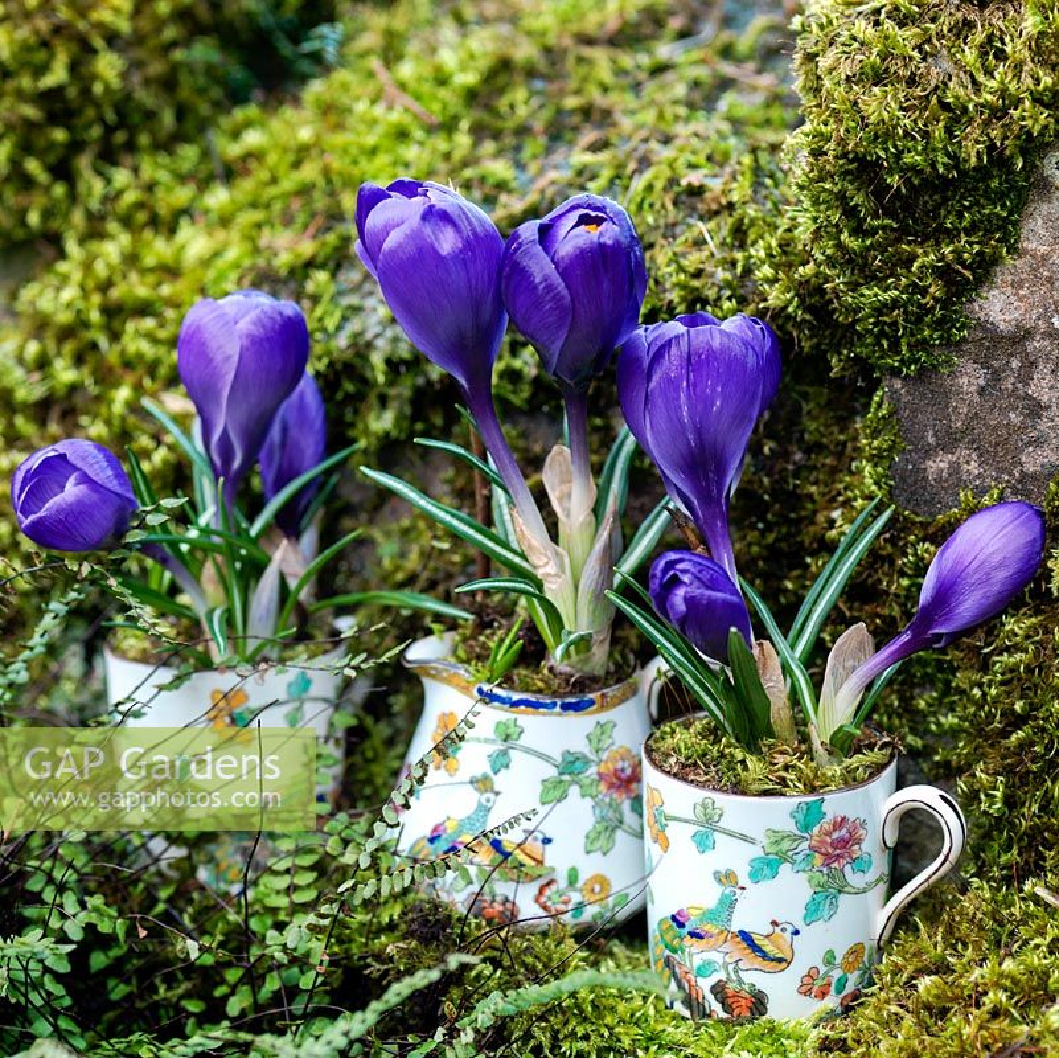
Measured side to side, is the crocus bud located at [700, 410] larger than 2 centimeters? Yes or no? yes
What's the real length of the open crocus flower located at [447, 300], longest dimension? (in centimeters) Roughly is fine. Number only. 9
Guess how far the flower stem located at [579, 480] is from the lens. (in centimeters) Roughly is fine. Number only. 44
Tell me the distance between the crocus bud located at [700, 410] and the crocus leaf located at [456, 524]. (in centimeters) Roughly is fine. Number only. 8
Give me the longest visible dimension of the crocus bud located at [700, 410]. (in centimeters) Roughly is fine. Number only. 6
